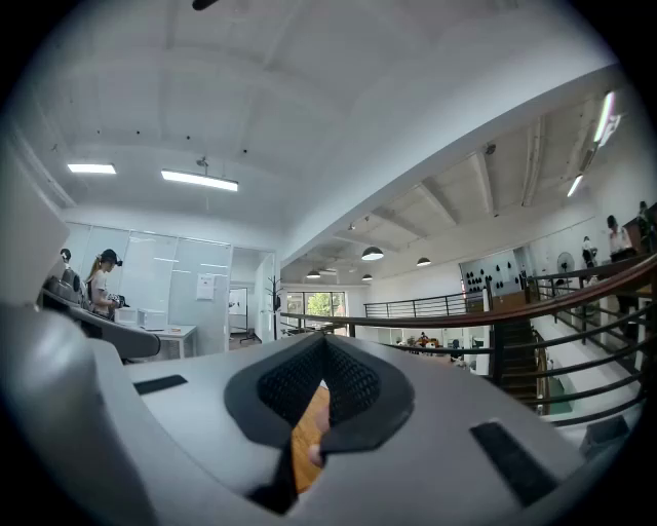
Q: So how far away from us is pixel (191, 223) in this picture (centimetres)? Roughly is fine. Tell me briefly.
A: Looking through the camera, pixel (191, 223) is about 261 cm away.
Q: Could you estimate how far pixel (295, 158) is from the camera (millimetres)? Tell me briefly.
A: The z-distance from the camera to pixel (295, 158) is 2637 mm.
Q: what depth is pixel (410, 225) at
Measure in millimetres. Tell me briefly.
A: Pixel (410, 225) lies at roughly 5081 mm from the camera.
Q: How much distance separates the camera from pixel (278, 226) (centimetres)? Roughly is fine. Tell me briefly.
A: Pixel (278, 226) appears at a camera distance of 371 cm.
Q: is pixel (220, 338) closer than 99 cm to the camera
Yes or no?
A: no
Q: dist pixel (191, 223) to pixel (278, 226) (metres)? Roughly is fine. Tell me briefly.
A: A string stretched from pixel (191, 223) to pixel (278, 226) would measure 1.98 m.
